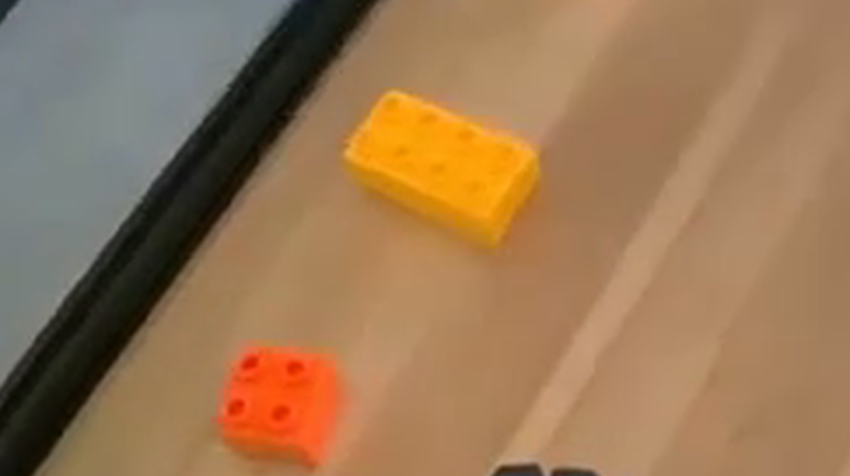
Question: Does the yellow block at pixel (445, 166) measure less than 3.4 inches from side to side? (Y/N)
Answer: Y

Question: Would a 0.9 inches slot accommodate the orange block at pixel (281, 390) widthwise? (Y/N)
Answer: N

